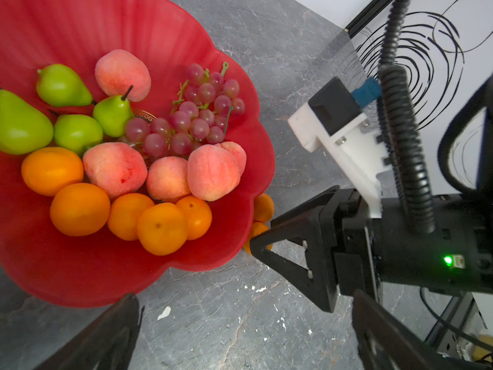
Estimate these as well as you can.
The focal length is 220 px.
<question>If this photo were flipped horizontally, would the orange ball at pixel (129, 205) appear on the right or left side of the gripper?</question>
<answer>right</answer>
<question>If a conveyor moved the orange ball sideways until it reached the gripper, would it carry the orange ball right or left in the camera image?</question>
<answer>right</answer>
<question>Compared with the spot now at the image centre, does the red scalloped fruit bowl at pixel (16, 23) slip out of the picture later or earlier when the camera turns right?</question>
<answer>earlier</answer>
